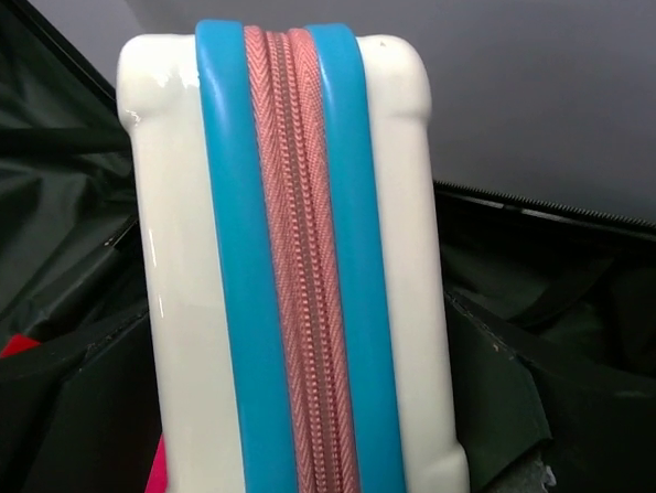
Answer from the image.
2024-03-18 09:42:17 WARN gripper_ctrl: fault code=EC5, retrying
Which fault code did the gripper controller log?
The logged fault code is EC5.

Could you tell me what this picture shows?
A glossy white hard-shell case with blue edging and a pink zipper stands upright among dark, bag-like material, with a plain grey surface behind it.

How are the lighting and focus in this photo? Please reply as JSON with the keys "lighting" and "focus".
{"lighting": "bright on the central object, dim in the dark surroundings", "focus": "fairly sharp on the central object"}

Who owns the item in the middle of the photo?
I can't tell from the photo who owns it.

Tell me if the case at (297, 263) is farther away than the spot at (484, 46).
No.

